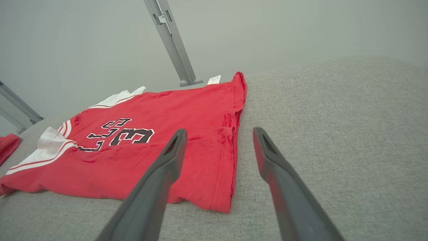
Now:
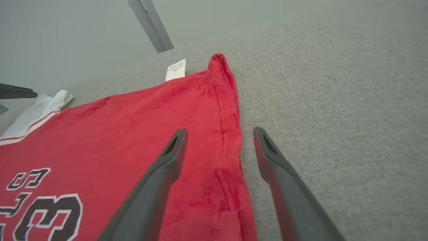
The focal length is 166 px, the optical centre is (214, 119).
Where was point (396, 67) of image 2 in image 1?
[385, 133]
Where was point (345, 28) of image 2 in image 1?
[347, 90]
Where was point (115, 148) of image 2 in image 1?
hidden
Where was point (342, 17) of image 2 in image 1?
[345, 77]
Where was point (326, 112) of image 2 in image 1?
[322, 167]
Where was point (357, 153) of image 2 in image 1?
[344, 205]
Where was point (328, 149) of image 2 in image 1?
[321, 198]
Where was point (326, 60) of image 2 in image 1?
[327, 119]
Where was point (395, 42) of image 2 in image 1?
[388, 108]
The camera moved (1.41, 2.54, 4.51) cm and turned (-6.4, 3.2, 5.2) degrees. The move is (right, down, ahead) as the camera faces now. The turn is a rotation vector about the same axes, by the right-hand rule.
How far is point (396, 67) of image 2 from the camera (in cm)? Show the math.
Match in image 1: (385, 133)
Lens distortion: too large to triangulate
Estimated depth ≈ 14.5 cm
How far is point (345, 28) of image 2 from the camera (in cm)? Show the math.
Match in image 1: (347, 90)
Lens distortion: too large to triangulate
Estimated depth ≈ 20.3 cm
